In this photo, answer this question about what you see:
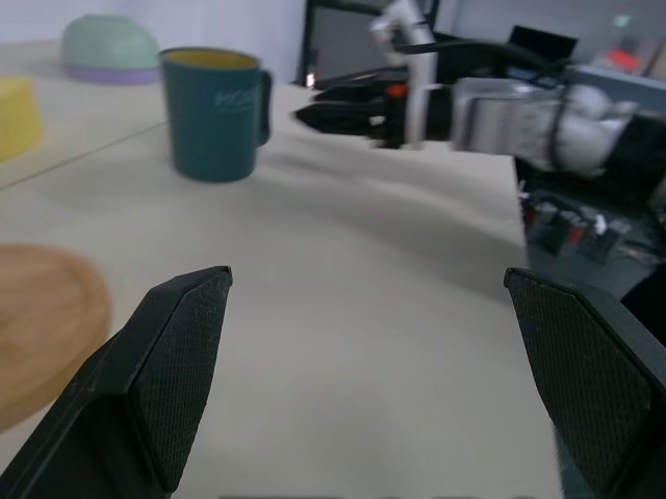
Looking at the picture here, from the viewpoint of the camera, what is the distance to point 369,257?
0.976 feet

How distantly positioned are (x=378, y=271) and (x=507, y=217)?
6.72 inches

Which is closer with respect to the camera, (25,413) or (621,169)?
(25,413)

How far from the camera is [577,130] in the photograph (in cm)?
31.5

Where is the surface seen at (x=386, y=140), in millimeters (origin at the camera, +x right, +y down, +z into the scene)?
(49, -100, 375)

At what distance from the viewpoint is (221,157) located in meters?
0.341

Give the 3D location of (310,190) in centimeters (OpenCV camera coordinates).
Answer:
(-2.0, -5.3, 36.6)

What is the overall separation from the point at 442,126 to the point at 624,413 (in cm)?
32.2

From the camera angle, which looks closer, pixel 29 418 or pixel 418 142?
pixel 29 418

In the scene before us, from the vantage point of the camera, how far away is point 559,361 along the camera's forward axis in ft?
0.256

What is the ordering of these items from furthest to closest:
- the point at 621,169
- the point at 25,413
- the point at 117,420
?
the point at 621,169, the point at 25,413, the point at 117,420

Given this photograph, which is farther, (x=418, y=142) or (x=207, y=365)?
(x=418, y=142)

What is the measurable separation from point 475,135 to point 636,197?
135mm

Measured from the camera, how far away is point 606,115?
12.39 inches

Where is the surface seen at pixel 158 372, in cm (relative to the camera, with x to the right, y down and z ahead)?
(-2.7, 1.9, 6.4)

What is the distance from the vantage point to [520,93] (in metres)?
0.331

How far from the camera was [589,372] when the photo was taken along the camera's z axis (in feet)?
0.227

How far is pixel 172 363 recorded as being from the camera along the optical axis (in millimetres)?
69

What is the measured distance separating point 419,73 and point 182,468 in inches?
13.38

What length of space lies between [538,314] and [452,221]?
279 mm

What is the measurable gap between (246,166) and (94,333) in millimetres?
207

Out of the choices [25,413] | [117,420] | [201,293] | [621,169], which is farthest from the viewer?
[621,169]

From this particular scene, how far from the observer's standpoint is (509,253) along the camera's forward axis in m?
0.329
